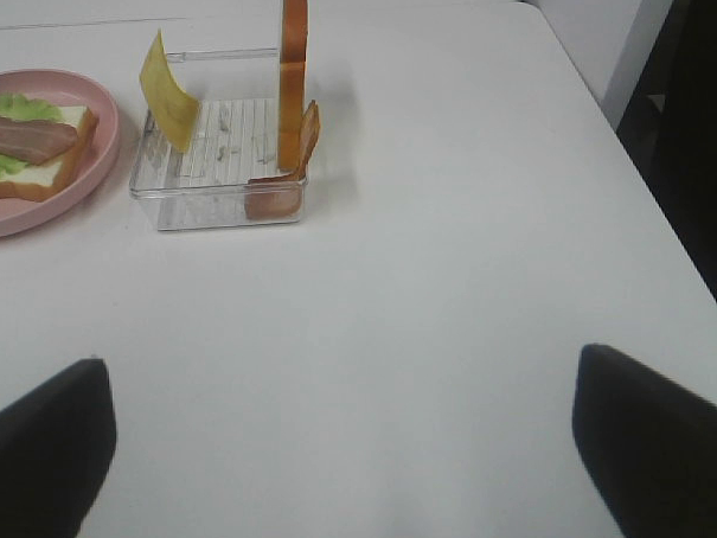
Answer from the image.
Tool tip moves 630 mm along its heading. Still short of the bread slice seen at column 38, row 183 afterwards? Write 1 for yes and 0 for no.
0

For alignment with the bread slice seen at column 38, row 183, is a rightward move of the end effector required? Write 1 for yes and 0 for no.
0

